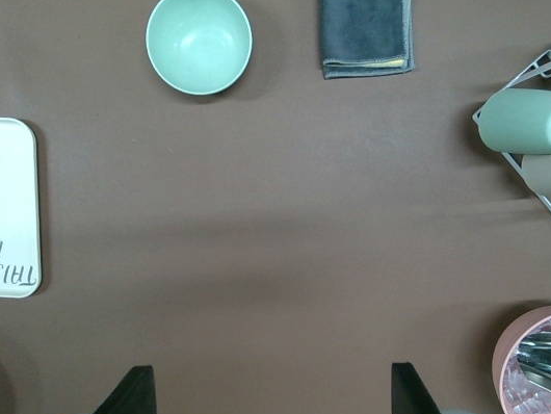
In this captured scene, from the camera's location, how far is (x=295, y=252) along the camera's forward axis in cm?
58.7

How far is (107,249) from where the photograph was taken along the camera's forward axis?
24.20 inches

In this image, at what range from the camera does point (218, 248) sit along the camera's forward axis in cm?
59.8

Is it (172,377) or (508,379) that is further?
(172,377)

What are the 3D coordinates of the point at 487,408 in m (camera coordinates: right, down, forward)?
(0.322, 0.307, 0.577)

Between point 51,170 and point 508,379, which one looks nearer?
point 508,379

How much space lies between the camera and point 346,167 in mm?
570

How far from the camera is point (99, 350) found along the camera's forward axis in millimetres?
630

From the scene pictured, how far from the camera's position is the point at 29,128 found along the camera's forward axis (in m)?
0.61

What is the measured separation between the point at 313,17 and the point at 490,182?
1.108 feet

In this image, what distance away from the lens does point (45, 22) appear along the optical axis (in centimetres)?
59.7

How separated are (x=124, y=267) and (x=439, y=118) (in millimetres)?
507

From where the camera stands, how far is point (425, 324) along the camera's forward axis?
0.58 meters

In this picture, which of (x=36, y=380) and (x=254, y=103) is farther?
(x=36, y=380)

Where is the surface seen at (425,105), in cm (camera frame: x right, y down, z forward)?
(20.9, -14.1, 55.2)

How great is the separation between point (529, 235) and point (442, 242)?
12.5 cm

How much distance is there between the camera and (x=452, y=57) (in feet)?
1.78

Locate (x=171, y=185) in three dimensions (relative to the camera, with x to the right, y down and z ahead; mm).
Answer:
(-151, -30, 597)

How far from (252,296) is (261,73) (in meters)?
0.32

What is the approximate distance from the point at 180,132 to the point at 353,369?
1.426 feet

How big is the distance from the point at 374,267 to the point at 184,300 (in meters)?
0.29
